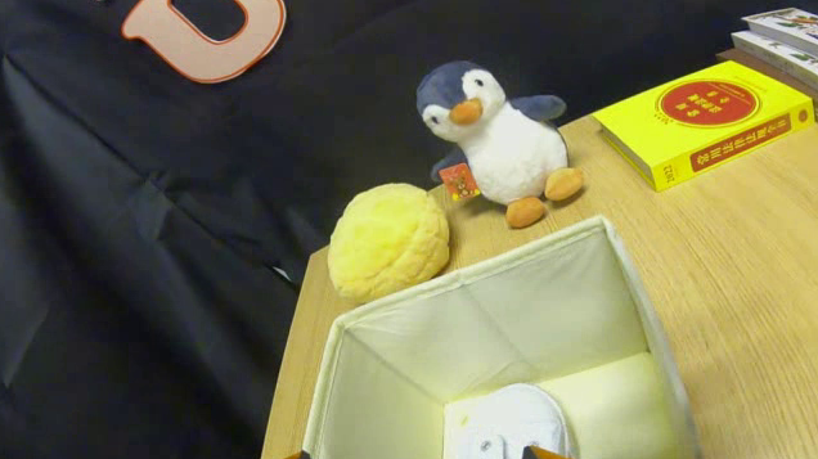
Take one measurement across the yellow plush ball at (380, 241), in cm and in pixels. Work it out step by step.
Actual size ≈ 15.7 cm
Endpoints: (327, 260), (447, 218)
Apparent size = sqrt((447 - 327)^2 + (260 - 218)^2) = 127 px
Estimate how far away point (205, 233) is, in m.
0.89
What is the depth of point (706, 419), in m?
0.23
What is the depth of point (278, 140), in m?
0.76
